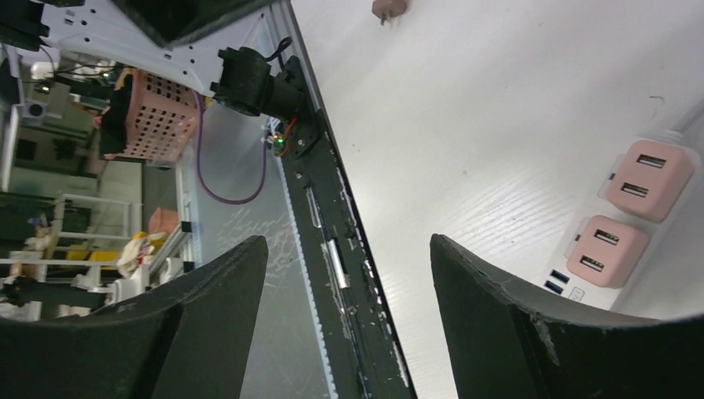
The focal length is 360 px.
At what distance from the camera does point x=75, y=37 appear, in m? 0.410 metres
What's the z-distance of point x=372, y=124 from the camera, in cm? 48.0 centimetres
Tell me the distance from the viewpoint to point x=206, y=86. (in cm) 49.3 centimetres
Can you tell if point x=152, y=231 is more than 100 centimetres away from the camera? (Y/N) Y
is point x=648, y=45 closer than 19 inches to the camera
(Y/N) Y
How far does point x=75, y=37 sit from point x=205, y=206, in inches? 18.7 inches
